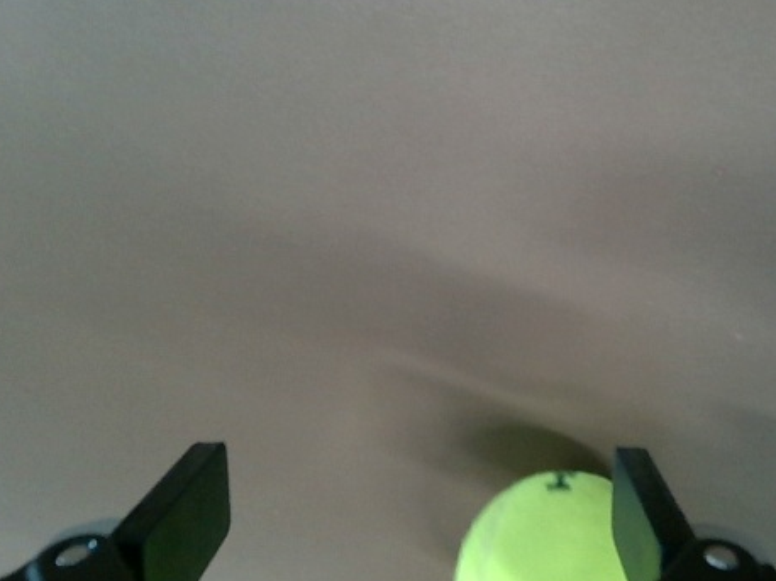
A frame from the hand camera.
the yellow-green tennis ball lateral side vs the fingertips: Right.
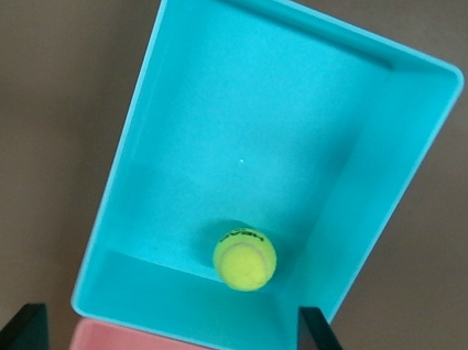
the blue bin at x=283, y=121 lateral side vs the fingertips: Right.
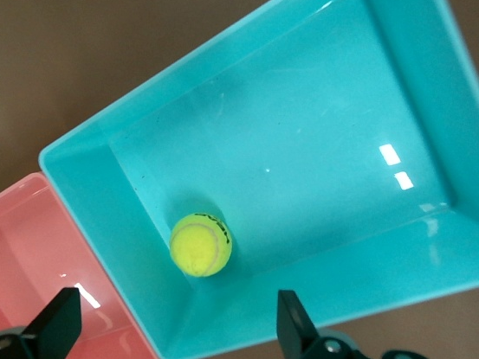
the blue bin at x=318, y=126 lateral side vs the fingertips: Right.
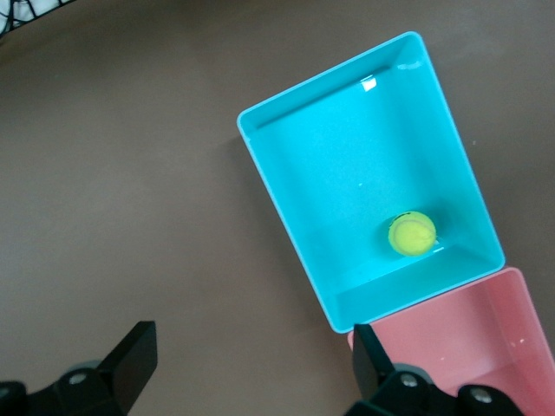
the blue bin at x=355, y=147 lateral side vs the fingertips: Right.
